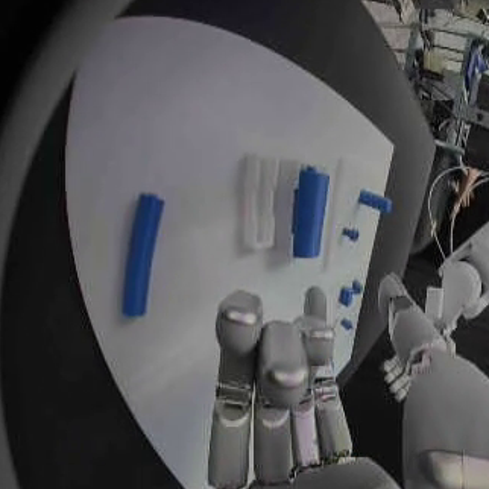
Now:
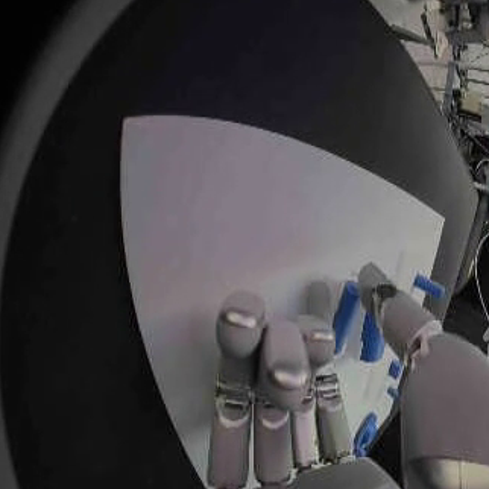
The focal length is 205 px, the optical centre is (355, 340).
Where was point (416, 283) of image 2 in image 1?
[362, 199]
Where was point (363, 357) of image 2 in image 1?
[296, 254]
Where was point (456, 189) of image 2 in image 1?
[408, 122]
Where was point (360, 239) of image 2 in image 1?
[293, 129]
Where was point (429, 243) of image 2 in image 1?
[377, 166]
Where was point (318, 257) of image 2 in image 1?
[246, 135]
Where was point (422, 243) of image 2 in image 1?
[369, 163]
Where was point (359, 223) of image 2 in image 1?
[291, 114]
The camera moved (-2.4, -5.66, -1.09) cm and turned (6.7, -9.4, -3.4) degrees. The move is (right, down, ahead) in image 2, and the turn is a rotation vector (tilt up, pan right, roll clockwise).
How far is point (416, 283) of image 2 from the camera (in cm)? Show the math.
Same point in image 1: (362, 199)
Lens distortion: too large to triangulate
Depth by eye ≈ 27.6 cm
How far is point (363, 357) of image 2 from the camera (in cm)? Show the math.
Same point in image 1: (296, 254)
Lens distortion: too large to triangulate
Depth by eye ≈ 18.7 cm
